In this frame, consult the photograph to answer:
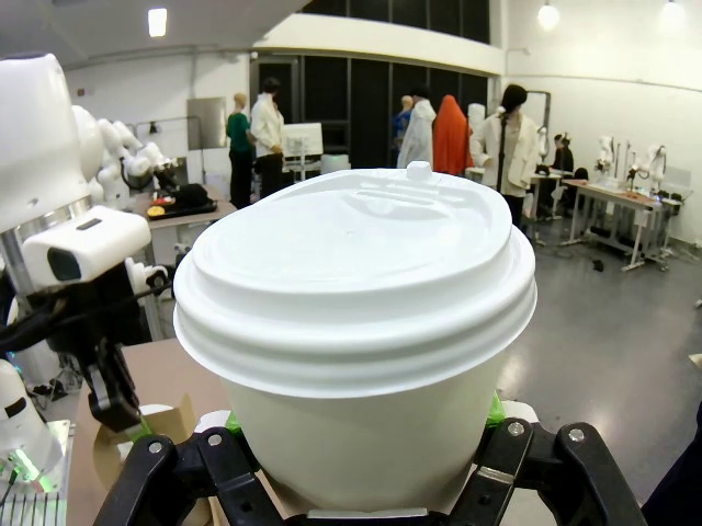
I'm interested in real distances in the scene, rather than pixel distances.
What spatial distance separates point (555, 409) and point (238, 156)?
405.6cm

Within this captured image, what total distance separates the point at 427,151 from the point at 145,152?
2584mm

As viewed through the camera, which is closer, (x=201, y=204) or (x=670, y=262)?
(x=201, y=204)

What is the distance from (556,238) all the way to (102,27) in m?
6.18

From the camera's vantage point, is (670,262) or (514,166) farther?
(670,262)

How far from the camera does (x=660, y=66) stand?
416.9 cm

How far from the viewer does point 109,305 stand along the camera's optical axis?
0.859ft

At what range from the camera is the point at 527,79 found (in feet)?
21.19

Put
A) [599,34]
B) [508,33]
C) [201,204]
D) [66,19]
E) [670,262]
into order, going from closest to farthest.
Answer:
[201,204] < [66,19] < [670,262] < [599,34] < [508,33]

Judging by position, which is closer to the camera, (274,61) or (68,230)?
(68,230)

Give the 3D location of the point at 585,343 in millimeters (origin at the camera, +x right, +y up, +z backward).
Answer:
(1669, -516, -2486)

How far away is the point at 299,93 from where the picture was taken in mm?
5903

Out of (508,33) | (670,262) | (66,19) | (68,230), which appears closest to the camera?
(68,230)

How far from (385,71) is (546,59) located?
3.03 m

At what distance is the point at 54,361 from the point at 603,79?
25.333ft

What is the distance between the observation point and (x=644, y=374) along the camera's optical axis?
2.06m

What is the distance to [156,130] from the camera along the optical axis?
17.963 feet

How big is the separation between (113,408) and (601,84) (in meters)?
7.34

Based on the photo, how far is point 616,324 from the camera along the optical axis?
8.814ft

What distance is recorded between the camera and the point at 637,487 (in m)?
1.30

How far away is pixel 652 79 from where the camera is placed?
438.7 cm

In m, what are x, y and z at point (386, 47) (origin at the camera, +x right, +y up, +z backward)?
(0.607, 3.777, -6.035)

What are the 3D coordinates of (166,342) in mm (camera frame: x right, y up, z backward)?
(-444, -172, -885)
